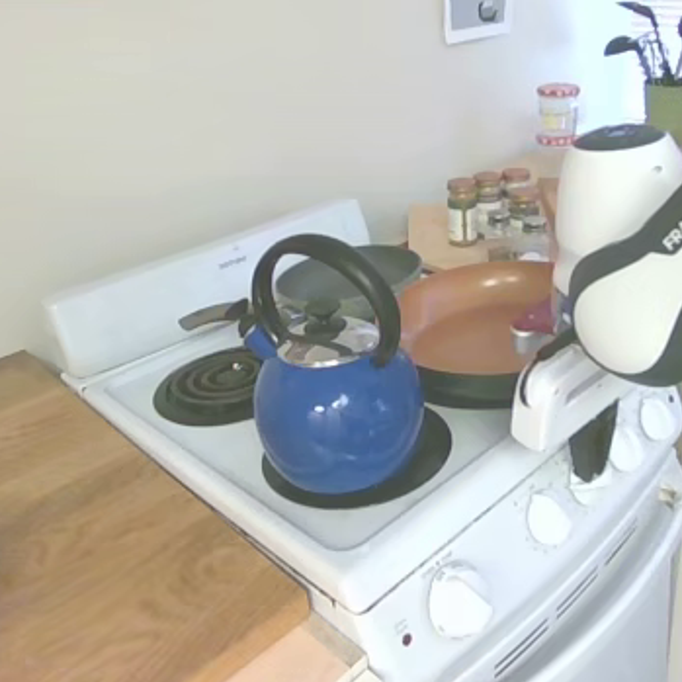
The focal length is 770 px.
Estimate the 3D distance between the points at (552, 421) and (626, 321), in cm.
17.8
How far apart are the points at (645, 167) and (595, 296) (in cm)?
12.1
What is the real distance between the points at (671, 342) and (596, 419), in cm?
25.0
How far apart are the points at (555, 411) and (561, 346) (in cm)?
5.3
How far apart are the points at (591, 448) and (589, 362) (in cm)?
11.8
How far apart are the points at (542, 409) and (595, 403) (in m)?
0.076
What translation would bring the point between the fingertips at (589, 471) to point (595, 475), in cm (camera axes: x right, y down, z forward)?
0.2, 0.0, -1.5
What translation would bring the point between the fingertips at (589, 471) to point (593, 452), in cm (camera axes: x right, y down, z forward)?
-0.5, -2.8, -3.5
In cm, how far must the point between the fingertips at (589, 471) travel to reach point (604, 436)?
5.2
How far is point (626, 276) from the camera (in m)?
0.473
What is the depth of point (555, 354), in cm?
62.5
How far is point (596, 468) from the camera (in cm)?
73.2
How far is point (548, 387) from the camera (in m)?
0.611
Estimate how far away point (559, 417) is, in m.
0.633
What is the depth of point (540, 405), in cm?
61.7
